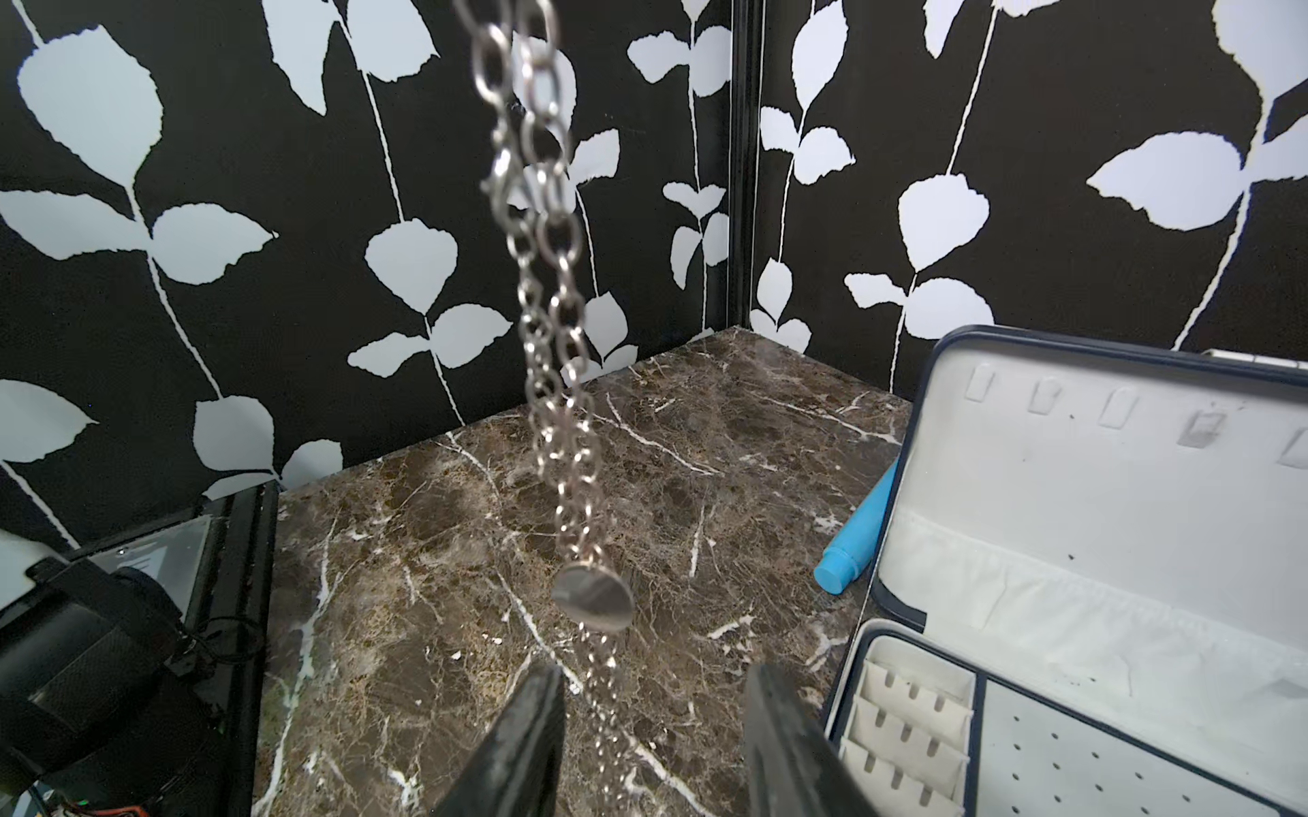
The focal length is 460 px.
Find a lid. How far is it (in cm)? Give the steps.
Location: (1092, 551)
Edges: (1087, 714), (1142, 348)
Size in pixels = sqrt((1142 - 1087)^2 + (714 - 348)^2) = 370 px
True size: about 15.4 cm
Depth = focal length * true size / size in pixels = 460 * 15.4 / 370 = 19.1 cm
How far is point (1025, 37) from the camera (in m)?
0.405
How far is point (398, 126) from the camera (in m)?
0.486
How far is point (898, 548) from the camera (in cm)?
25.4
